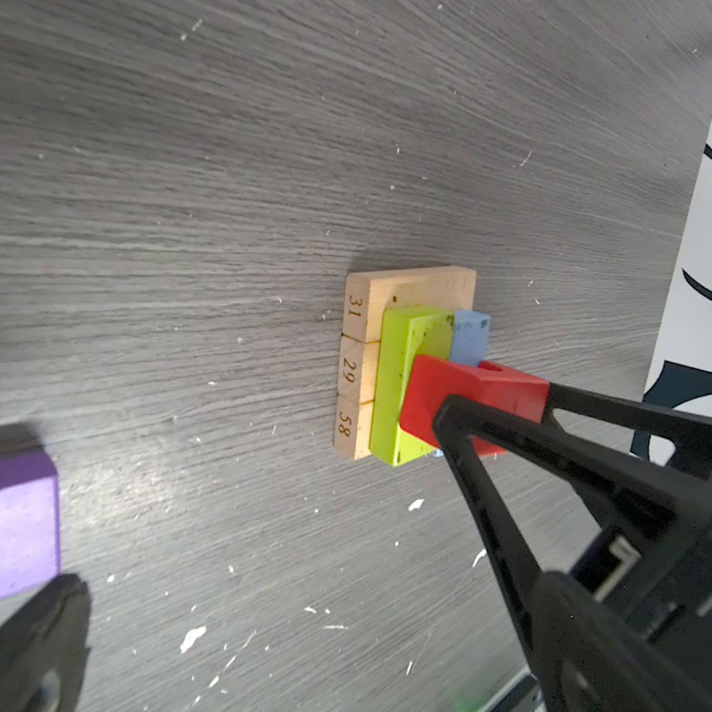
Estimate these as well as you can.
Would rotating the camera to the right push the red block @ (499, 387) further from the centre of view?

no

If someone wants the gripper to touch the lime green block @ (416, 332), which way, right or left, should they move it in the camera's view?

right

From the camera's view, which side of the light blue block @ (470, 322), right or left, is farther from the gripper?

right

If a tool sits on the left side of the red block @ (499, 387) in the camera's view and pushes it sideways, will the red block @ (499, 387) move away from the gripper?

yes

